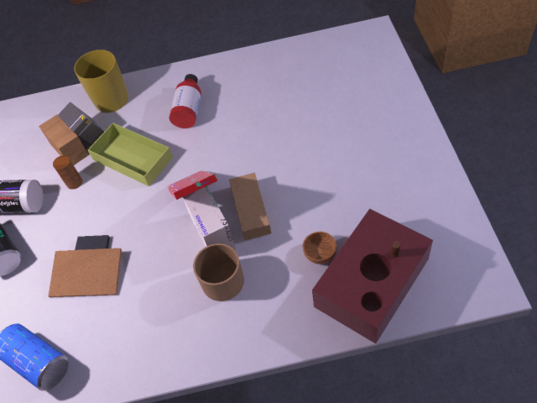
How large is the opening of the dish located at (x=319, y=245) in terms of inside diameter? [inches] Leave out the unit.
2.2
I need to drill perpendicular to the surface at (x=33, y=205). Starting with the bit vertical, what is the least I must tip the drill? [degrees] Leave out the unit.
90
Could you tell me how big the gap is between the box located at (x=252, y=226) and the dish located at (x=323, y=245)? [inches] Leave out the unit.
2.8
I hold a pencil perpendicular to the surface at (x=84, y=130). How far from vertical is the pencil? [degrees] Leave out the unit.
90
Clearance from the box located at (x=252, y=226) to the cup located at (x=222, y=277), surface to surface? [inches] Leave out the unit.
2.1
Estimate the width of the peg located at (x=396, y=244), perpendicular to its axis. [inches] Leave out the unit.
0.6
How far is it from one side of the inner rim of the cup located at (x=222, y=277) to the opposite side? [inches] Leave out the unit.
3.0
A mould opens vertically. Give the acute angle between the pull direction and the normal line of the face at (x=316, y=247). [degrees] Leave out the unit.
0
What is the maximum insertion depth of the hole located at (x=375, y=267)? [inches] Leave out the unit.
1.4
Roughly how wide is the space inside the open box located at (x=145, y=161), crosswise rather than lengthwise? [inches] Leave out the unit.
3.2
